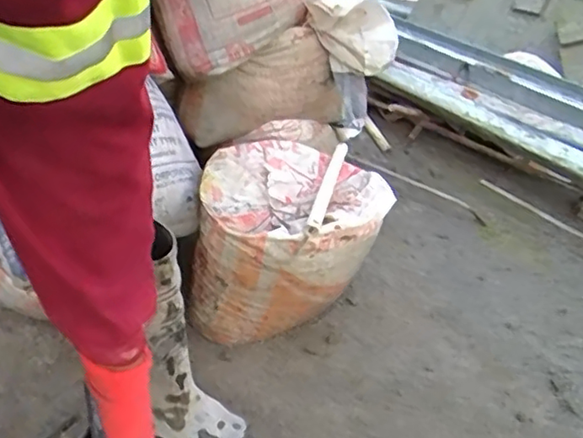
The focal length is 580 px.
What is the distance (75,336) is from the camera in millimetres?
447

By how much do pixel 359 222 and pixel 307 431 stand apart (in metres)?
0.318

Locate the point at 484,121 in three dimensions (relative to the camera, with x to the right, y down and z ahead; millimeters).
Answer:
(444, -225, 1348)

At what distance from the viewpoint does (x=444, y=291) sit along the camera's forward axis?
1.107 meters

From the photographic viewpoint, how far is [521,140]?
128.8 centimetres

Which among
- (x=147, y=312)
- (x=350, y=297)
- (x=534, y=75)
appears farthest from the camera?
(x=534, y=75)

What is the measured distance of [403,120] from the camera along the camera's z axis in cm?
157.7

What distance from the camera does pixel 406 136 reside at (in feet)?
5.177

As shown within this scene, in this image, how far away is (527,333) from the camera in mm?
1030

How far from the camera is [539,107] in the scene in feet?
4.876

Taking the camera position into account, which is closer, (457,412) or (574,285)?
(457,412)

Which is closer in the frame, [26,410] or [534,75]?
[26,410]

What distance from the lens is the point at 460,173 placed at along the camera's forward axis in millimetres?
1412

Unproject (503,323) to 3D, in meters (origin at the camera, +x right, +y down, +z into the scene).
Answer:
(0.381, 0.189, 1.050)

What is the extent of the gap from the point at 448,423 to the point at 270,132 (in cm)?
59.2

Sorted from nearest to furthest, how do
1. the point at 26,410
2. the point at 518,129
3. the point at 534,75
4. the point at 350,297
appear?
the point at 26,410, the point at 350,297, the point at 518,129, the point at 534,75

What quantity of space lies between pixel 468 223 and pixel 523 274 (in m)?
0.163

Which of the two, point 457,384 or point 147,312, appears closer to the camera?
point 147,312

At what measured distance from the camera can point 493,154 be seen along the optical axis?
1446 mm

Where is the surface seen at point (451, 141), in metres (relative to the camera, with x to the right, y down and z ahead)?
(0.417, -0.200, 1.517)

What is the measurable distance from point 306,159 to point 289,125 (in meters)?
0.112

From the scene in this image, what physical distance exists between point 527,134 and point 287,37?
59.6 cm

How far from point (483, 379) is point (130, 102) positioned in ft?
2.662
